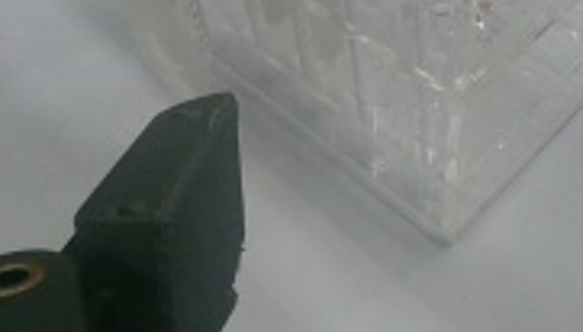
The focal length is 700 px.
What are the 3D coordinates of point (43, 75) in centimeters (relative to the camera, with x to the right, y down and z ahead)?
(-9.0, -3.4, 27.0)

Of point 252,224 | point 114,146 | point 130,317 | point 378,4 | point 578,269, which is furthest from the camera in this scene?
point 114,146

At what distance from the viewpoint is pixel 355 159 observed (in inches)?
9.00

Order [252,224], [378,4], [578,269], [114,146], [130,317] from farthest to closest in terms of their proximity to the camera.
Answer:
[114,146] > [252,224] > [578,269] > [378,4] > [130,317]

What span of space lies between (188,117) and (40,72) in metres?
0.19

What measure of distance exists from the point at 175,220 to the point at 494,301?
0.473 ft

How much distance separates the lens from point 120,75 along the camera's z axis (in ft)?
0.87

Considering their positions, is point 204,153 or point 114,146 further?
point 114,146

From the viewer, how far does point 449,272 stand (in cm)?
20.5

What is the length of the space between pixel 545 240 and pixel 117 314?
0.16 metres

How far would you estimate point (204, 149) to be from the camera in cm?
9.0

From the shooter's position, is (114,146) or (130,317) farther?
(114,146)

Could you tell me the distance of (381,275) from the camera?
208 mm

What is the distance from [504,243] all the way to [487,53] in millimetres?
72

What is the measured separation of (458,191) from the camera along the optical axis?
20.2 centimetres

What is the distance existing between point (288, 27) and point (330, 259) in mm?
70

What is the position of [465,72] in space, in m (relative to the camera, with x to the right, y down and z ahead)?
(0.040, -0.022, 0.157)

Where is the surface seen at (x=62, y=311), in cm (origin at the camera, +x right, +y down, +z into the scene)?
(-2.1, 1.4, 6.9)

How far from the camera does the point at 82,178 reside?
0.24 m

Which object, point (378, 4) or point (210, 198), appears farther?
point (378, 4)

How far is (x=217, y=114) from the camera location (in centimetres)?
9.8

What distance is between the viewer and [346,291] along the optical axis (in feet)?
0.68

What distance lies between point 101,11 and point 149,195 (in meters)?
0.23
